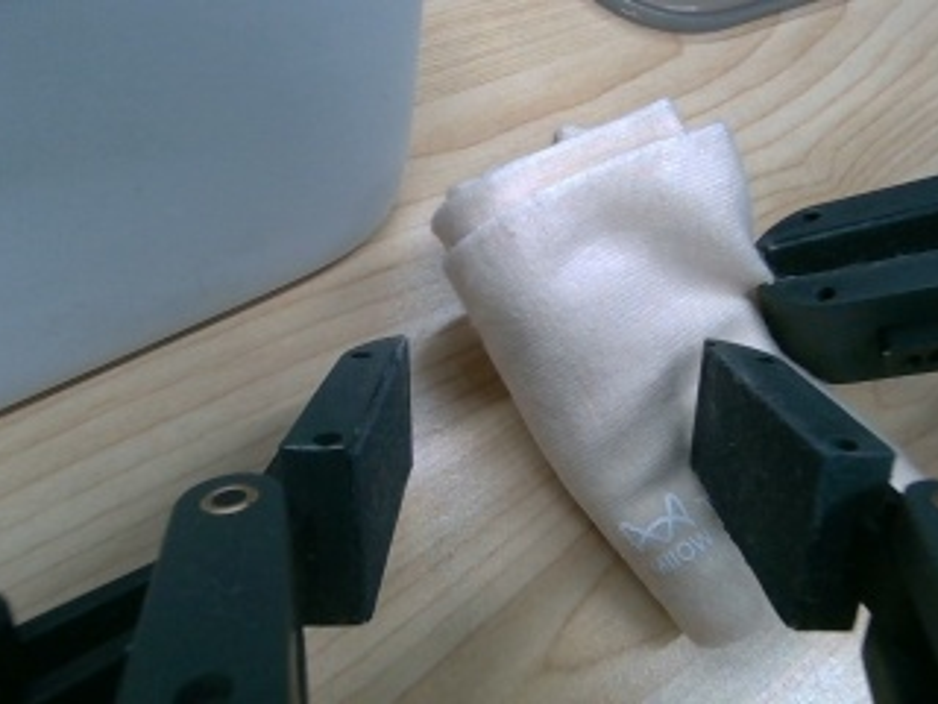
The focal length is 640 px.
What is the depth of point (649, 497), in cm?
10.1
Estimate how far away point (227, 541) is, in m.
0.061
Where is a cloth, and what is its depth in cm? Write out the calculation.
Position in the image: (608, 271)
Opposite edges: (566, 129), (723, 640)
Apparent size = √((723 − 566)² + (640 − 129)²) = 535 px
Real size ≈ 8.6 cm
Depth = focal length × real size / apparent size = 640 × 8.6 / 535 = 10.3 cm
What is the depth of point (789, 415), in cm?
7.1
